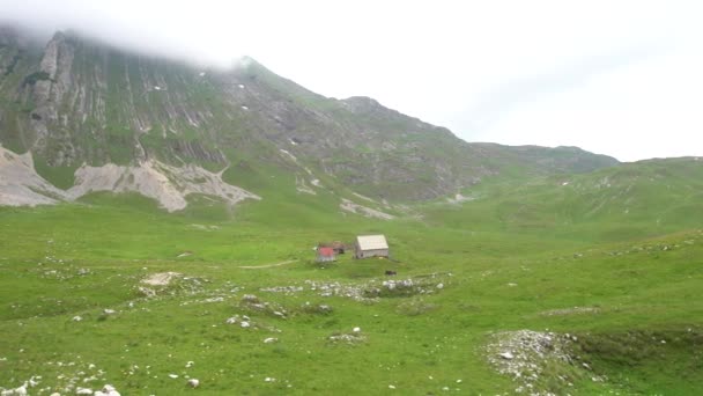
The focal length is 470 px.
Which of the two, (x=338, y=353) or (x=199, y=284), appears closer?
(x=338, y=353)

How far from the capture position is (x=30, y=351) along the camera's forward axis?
24578mm

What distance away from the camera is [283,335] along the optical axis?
31109 millimetres

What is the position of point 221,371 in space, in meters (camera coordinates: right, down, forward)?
(-6.45, 8.57, 23.09)

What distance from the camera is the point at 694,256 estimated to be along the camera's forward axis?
46906mm

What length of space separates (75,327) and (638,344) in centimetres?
3614

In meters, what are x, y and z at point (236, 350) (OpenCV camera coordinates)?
(-6.52, 8.62, 26.42)

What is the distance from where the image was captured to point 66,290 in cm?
4294

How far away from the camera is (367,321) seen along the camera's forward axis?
36812 mm

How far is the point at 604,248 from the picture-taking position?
67875mm

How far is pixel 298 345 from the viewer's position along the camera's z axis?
28.7 m

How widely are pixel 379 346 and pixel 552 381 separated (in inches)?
397

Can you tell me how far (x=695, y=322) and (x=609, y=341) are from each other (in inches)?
237

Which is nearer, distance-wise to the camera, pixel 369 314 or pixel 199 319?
pixel 199 319

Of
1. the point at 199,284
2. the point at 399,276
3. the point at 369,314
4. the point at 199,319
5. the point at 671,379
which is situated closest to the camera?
the point at 671,379

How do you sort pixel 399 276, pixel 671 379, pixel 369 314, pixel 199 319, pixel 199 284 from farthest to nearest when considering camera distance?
pixel 399 276
pixel 199 284
pixel 369 314
pixel 199 319
pixel 671 379

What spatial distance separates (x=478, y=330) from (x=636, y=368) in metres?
9.90

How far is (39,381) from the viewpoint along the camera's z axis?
20.5 metres

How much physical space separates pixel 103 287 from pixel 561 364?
39059mm

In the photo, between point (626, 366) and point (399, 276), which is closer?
point (626, 366)

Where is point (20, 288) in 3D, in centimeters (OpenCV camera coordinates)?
(-3010, 825, 4234)

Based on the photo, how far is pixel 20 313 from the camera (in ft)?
120

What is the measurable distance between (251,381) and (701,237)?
54.6 meters
